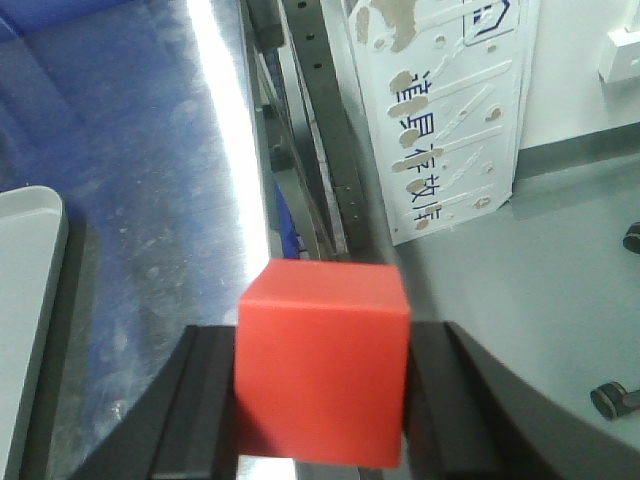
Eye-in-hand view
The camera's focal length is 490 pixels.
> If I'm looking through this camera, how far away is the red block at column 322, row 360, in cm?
9.2 centimeters
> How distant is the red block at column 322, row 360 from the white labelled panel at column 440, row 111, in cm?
89.1 centimeters
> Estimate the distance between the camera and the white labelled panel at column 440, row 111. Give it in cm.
92.3 centimeters
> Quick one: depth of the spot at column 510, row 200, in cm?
122.7 centimeters
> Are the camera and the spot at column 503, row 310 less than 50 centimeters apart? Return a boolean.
False
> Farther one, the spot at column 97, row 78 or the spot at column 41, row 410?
The spot at column 97, row 78
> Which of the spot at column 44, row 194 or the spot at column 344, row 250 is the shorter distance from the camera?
The spot at column 44, row 194
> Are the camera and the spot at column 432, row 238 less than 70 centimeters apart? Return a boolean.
False
